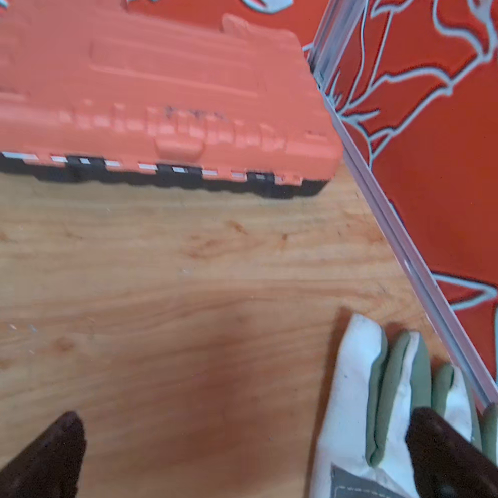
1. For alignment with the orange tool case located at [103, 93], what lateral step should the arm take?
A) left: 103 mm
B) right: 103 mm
A
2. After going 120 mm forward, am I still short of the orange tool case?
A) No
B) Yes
B
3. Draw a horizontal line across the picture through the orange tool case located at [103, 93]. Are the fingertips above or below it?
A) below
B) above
A
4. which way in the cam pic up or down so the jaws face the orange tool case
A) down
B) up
B
